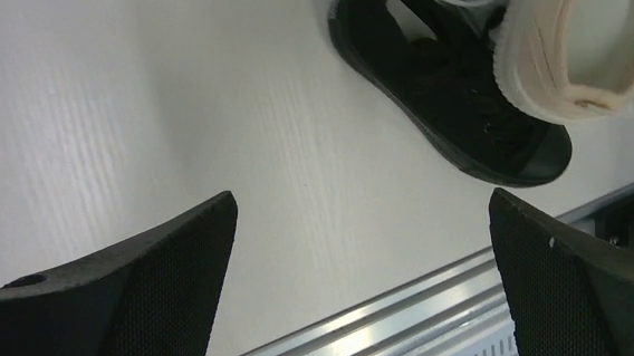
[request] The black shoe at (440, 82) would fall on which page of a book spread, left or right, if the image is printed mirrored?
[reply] Left
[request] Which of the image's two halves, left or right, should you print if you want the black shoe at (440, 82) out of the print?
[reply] Left
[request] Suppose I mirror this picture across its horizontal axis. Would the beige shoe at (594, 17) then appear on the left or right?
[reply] Right
